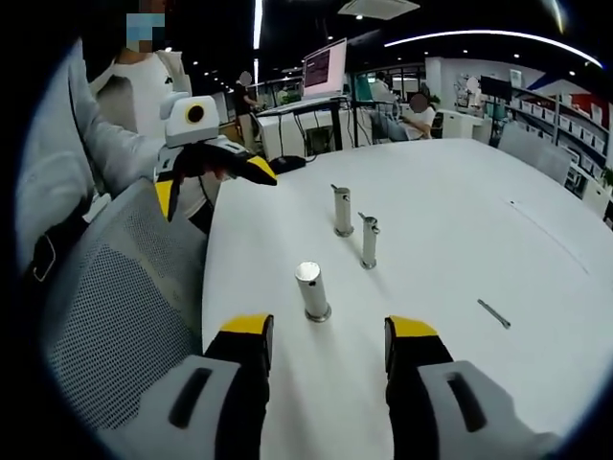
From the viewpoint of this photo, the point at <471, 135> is 2794 mm away.
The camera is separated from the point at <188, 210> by 498 mm.
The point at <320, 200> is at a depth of 365 mm.
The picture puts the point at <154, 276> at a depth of 193 mm.
